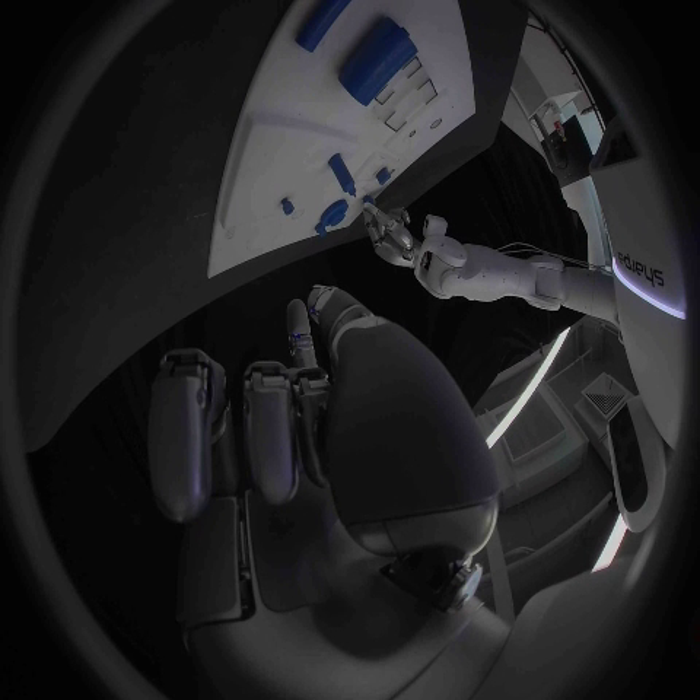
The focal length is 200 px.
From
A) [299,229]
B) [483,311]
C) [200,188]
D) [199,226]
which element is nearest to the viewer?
[200,188]

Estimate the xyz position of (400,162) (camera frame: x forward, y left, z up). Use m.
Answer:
(0.300, -0.105, 0.284)

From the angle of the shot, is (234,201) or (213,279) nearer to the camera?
(234,201)

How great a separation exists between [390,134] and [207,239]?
26.8 centimetres

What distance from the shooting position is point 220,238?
20.1 cm

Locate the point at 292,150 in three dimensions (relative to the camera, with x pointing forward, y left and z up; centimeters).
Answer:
(14.6, 5.0, 15.1)

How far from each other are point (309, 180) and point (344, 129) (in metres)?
0.065

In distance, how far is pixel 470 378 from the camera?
3.497ft

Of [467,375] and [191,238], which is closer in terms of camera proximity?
[191,238]

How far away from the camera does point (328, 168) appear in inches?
7.86

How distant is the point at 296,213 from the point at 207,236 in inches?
5.65

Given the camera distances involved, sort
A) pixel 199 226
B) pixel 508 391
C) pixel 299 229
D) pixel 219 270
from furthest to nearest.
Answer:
pixel 508 391
pixel 299 229
pixel 219 270
pixel 199 226

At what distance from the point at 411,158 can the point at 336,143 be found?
0.763ft

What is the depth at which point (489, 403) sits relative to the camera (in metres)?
2.227

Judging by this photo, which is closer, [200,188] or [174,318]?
[200,188]

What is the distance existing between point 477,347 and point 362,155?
3.602ft

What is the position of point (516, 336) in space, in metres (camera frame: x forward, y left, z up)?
(0.984, -1.112, 0.068)

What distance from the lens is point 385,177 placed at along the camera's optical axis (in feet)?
0.987

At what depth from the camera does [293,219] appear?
291mm

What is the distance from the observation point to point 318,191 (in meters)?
0.237

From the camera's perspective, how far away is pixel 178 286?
21.3cm

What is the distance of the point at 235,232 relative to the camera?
213 mm

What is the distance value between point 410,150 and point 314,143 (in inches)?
8.98
